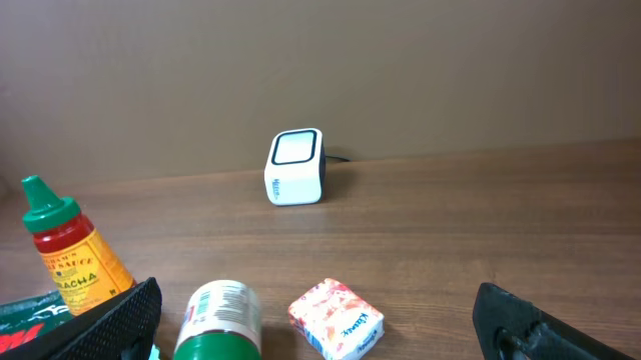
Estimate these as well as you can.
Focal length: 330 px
<question>Is the green packet at (32, 315) positioned less than 80 centimetres from the arm's fingertips?
(a) Yes
(b) No</question>
<answer>(a) Yes</answer>
<question>So how far away from us is the green lid at (54, 210) in this picture?
(a) 27.8 centimetres
(b) 15.9 centimetres
(c) 9.1 centimetres</question>
<answer>(a) 27.8 centimetres</answer>
<question>Is the target, the green lid at (54, 210), left or right of where the fingers are?
(a) left
(b) right</question>
<answer>(a) left</answer>
